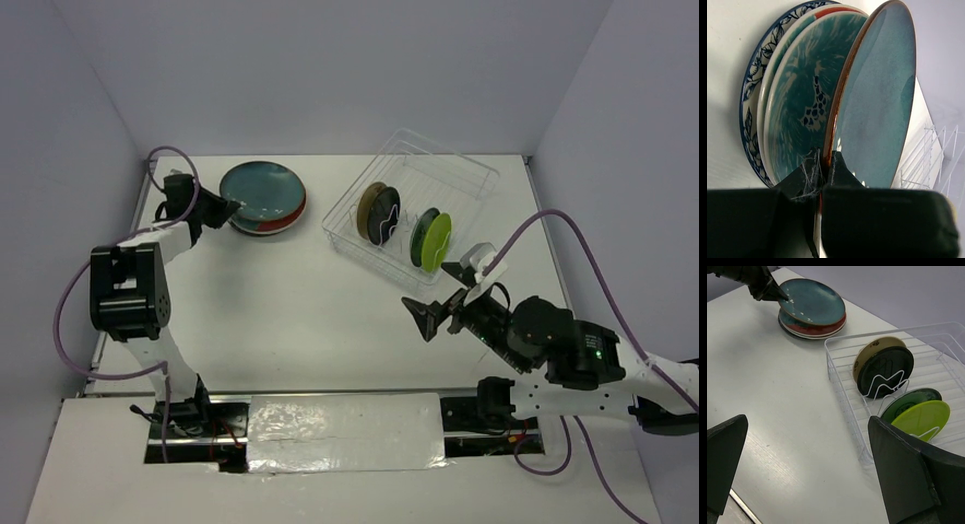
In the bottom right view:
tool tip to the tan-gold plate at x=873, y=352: 38.3 cm
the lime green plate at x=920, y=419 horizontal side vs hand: Right
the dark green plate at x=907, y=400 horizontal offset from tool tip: 18.9 cm to the right
